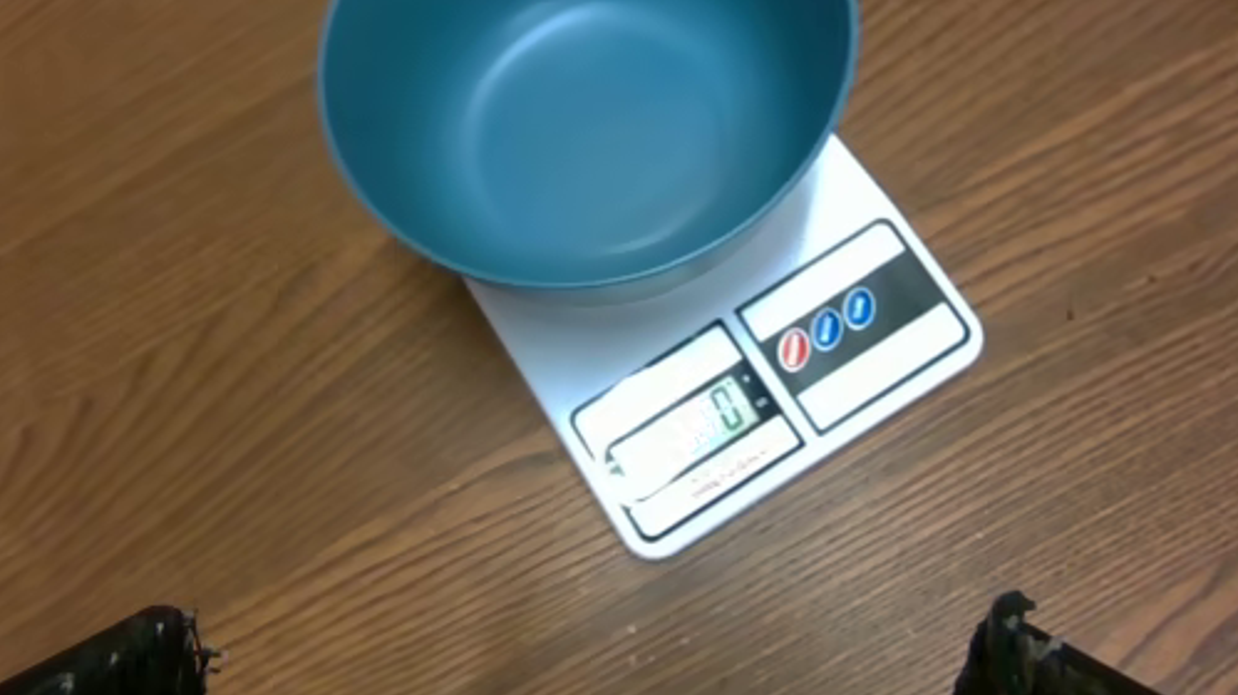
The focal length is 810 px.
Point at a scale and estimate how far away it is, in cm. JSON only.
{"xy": [708, 383], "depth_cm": 29.7}
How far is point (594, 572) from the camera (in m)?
0.304
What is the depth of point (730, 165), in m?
0.296
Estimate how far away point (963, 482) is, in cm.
29.4
